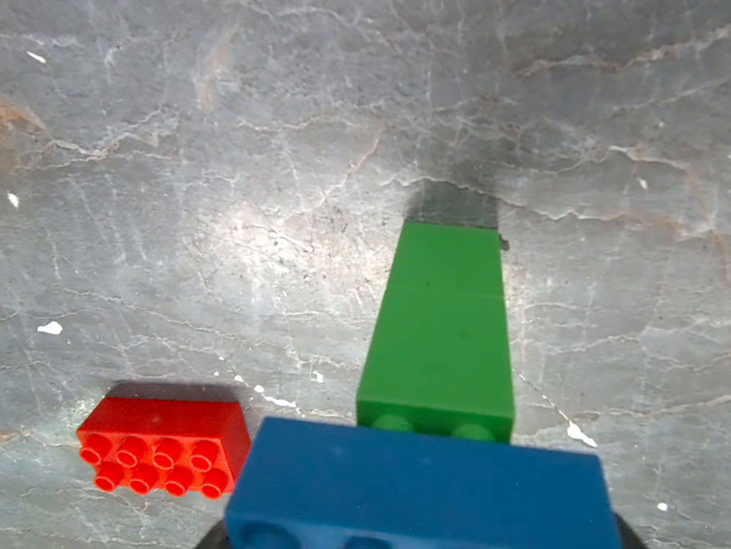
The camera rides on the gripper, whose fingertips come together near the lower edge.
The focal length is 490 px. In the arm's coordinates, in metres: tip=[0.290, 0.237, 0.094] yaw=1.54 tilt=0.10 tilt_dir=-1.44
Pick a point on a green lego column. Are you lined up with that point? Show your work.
Green lego column: pixel (435, 378)
Where the gripper would land: (422, 541)
Gap right in the picture ≈ 0.000 m
Gap up in the picture ≈ 0.022 m
Picture right, in the arm's axes = (cos(yaw), sin(yaw)) = (cos(1.54), sin(1.54)) = (0.031, 1.000)
Picture up, in the arm's axes = (-sin(yaw), cos(yaw)) = (-1.000, 0.031)
Move = gap right × picture right + gap up × picture up = 0.000 × (0.031, 1.000) + 0.022 × (-1.000, 0.031) = (-0.022, 0.001) m
Goal = tip + move = (0.290, 0.237) + (-0.022, 0.001) = (0.268, 0.238) m
Length of the move = √((-0.022)² + 0.001²) = 0.022 m
Lined up (within 0.02 m)? 0.022 ≥ 0.02, so no
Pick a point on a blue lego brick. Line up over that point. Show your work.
Blue lego brick: pixel (449, 541)
Where the gripper would land: (422, 541)
Gap right in the picture ≈ 0.005 m
Gap up in the picture ≈ 0.019 m
Picture right, in the arm's axes = (cos(yaw), sin(yaw)) = (cos(1.54), sin(1.54)) = (0.031, 1.000)
Picture up, in the arm's axes = (-sin(yaw), cos(yaw)) = (-1.000, 0.031)
Move = gap right × picture right + gap up × picture up = 0.005 × (0.031, 1.000) + 0.019 × (-1.000, 0.031) = (-0.019, 0.006) m
Goal = tip + move = (0.290, 0.237) + (-0.019, 0.006) = (0.271, 0.243) m
Length of the move = √((-0.019)² + 0.006²) = 0.01992 m
Already lined up (within 0.02 m)? 0.01992 < 0.02, so yes
